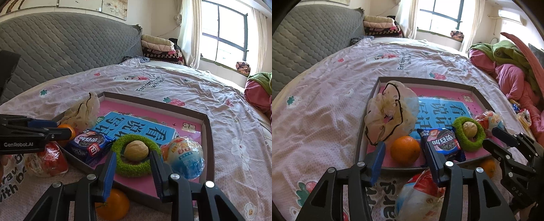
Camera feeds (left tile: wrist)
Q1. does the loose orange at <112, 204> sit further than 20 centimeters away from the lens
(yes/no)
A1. no

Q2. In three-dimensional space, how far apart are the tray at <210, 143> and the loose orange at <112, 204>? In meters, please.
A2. 0.174 meters

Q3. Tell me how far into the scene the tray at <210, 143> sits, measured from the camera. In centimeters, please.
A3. 16.6 centimeters

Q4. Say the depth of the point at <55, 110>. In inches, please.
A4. 11.3 inches

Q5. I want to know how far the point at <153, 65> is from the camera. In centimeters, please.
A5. 120.2 centimeters

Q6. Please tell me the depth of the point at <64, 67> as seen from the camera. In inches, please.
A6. 27.6 inches

